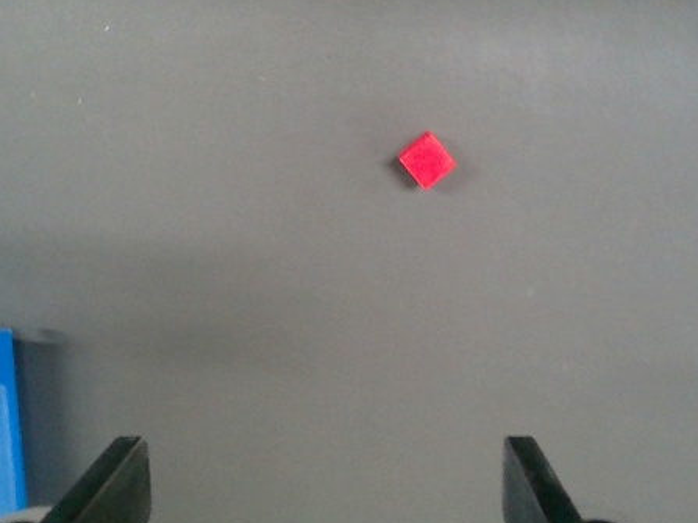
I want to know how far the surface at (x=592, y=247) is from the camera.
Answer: 568 mm
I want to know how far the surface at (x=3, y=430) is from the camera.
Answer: 582 mm
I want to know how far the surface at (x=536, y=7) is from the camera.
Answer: 516 mm
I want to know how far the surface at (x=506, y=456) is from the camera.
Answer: 146 mm
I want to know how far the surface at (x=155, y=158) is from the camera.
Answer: 559 mm
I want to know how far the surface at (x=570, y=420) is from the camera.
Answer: 613 mm
